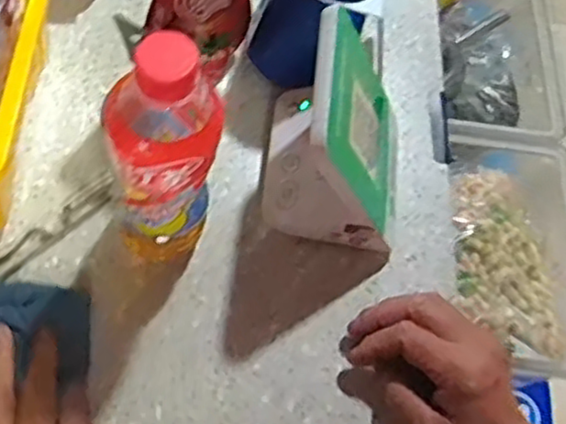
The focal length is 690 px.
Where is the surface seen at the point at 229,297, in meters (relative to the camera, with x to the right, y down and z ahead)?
(-0.039, 0.058, 0.501)

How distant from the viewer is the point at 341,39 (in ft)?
1.42

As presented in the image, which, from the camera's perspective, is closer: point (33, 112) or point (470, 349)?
point (470, 349)

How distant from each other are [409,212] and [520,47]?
25.67 inches

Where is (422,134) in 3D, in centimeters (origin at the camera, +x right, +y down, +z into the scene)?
(11.1, -6.5, 57.9)

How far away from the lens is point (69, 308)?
1.546ft

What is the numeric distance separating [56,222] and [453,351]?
281mm

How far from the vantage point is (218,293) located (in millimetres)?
501

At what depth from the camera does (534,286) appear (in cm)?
86.5

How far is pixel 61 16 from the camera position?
56.4cm

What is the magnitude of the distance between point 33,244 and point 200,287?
4.85 inches

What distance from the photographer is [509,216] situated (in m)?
0.88

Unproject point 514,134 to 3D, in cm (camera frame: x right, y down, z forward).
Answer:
(30.3, -10.8, 96.6)

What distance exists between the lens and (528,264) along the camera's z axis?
872 millimetres

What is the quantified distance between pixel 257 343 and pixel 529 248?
19.58 inches

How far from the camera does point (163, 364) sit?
0.48m

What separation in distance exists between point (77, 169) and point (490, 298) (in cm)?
51.2

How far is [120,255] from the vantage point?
1.624 ft

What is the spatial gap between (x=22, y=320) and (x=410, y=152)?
0.32 metres
